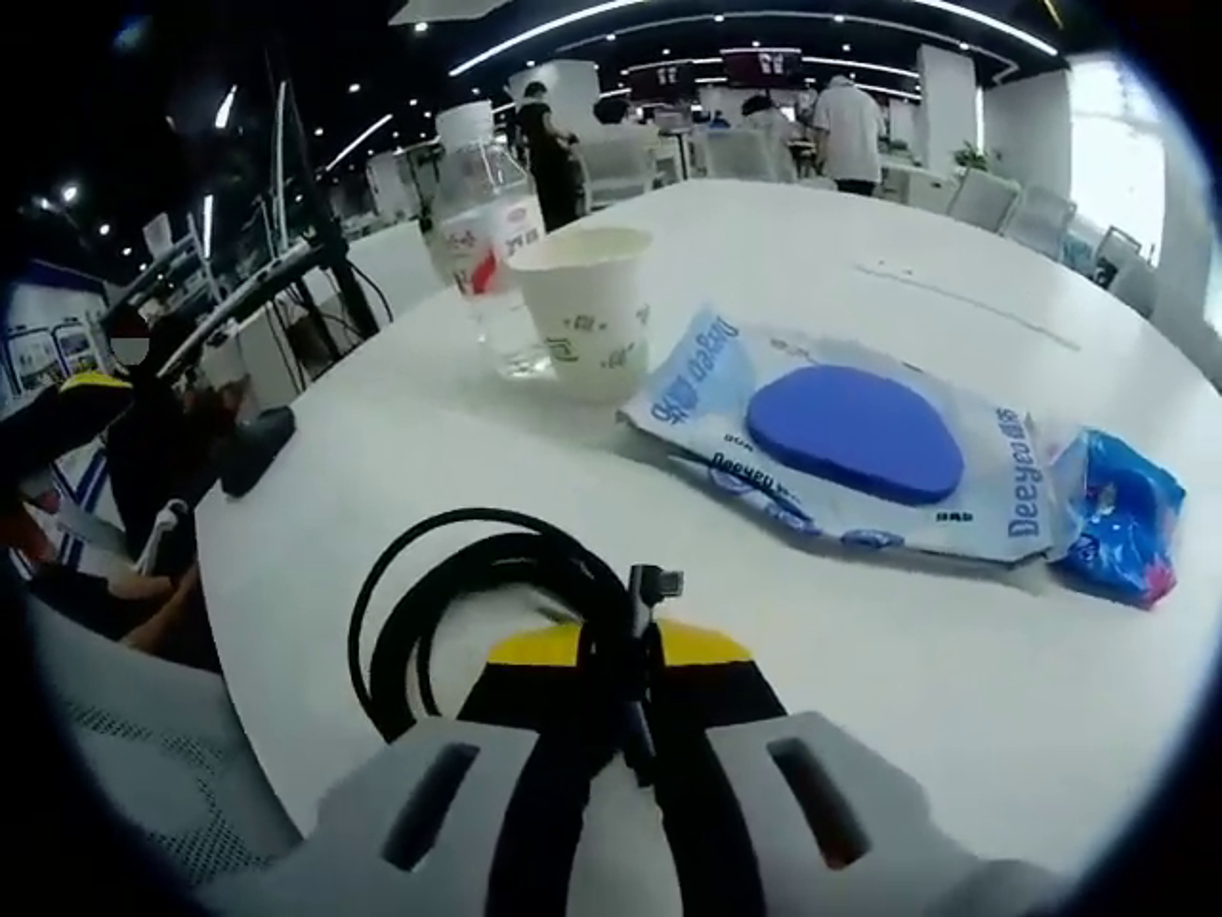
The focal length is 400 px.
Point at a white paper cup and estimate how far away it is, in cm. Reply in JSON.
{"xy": [585, 310], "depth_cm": 18.0}
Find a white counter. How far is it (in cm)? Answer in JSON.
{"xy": [917, 629], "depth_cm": 10.5}
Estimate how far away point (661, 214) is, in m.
0.553
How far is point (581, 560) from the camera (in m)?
0.137
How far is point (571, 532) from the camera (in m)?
0.165
